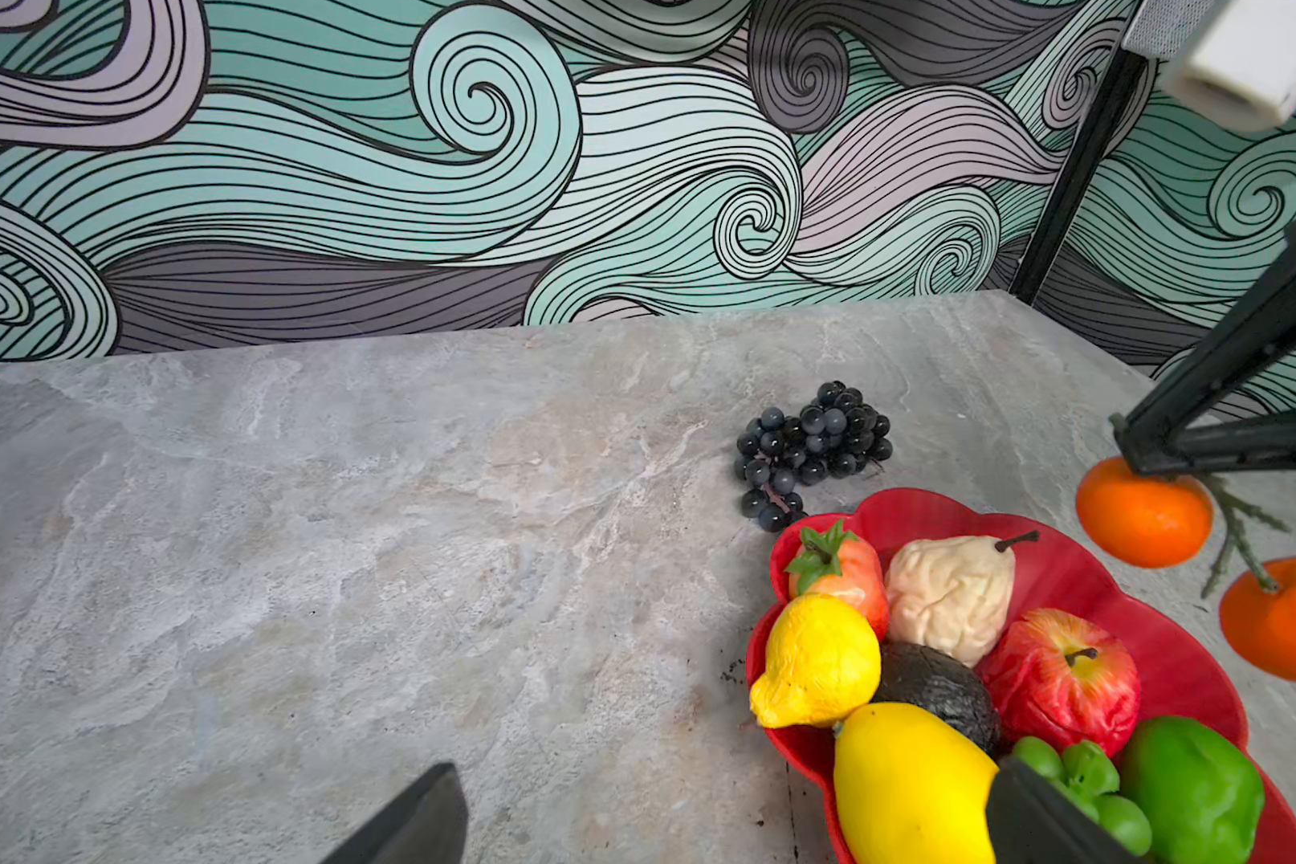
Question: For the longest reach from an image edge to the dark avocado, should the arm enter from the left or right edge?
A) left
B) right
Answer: A

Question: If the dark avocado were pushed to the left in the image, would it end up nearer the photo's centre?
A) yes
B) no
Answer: A

